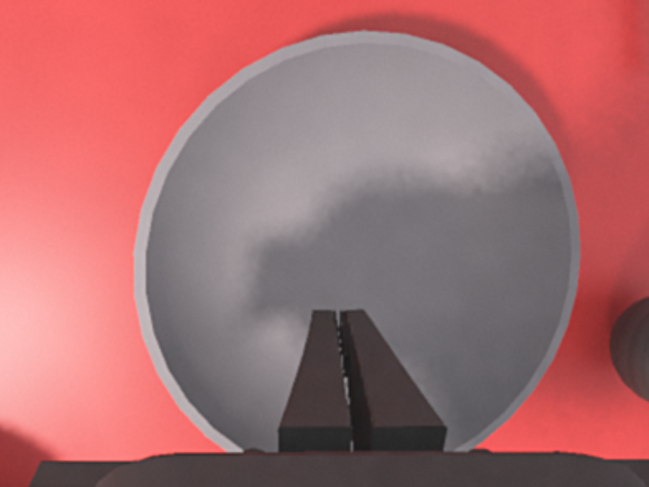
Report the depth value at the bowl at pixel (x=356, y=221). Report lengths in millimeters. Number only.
168
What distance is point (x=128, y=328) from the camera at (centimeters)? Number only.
16.1
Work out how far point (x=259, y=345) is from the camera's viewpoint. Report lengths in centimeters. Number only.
16.5
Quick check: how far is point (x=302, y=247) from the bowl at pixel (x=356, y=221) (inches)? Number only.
0.8
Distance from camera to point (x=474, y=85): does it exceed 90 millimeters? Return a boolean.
True
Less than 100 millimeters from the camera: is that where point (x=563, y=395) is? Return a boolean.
False
